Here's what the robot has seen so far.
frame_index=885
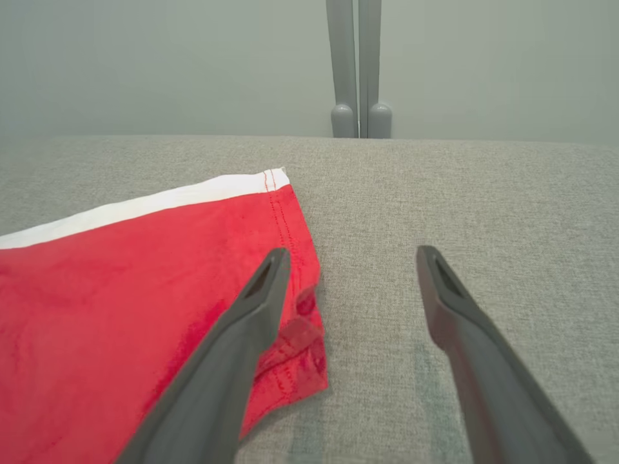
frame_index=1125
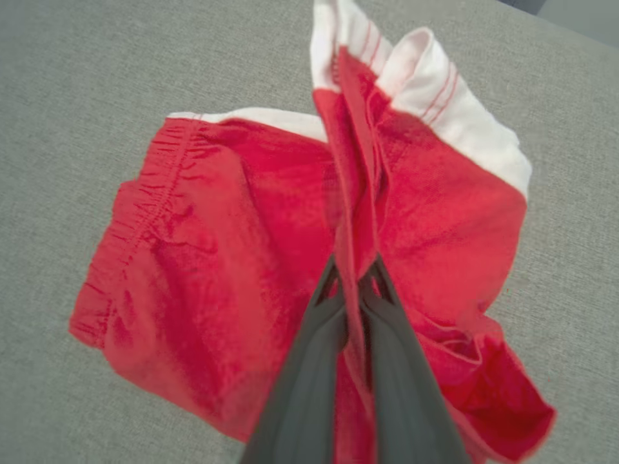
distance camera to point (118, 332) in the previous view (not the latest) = 16.1 centimeters.
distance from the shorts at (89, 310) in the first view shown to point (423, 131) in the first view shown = 55.5 centimeters.
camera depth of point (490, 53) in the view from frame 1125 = 21.6 centimeters.
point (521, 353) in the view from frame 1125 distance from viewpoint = 16.5 centimeters.
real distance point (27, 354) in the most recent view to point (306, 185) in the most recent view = 18.2 centimeters.
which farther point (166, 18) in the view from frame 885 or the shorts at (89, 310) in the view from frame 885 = Point (166, 18) in the view from frame 885.
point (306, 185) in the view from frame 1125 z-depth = 17.5 centimeters.
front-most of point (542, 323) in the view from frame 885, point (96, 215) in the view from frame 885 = Point (542, 323) in the view from frame 885.
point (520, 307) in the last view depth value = 17.0 centimeters.
